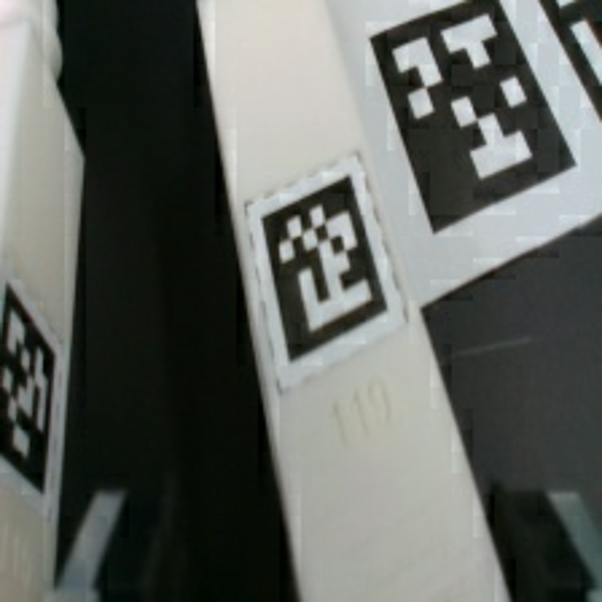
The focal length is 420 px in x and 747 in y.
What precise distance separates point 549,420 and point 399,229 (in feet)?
0.151

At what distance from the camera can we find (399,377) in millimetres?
75

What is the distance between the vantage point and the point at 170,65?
142 millimetres

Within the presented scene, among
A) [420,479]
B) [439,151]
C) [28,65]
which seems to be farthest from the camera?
[439,151]

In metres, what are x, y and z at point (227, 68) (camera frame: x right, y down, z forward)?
(-0.018, -0.030, 0.098)

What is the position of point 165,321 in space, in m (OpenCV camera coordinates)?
(-0.037, 0.004, 0.113)

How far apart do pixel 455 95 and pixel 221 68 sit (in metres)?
0.077

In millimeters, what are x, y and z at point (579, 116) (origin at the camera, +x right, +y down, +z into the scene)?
(86, -32, 133)

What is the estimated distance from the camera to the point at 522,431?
0.104 m

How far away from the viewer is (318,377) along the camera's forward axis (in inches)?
2.97

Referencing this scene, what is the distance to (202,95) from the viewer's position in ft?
0.452

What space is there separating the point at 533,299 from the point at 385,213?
5.4 centimetres

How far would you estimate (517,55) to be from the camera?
0.464ft

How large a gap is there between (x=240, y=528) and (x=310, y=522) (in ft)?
0.113

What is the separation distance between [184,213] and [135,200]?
0.049 feet

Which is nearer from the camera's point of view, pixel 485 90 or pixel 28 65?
pixel 28 65

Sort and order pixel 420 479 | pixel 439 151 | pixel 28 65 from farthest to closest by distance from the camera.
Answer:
pixel 439 151 > pixel 28 65 > pixel 420 479

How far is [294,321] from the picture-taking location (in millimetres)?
79

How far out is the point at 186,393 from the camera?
10.7 centimetres

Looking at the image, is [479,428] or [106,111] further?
[106,111]

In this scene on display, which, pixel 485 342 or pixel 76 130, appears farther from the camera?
pixel 76 130

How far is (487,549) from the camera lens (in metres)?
0.066

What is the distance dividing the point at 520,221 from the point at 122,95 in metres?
0.124
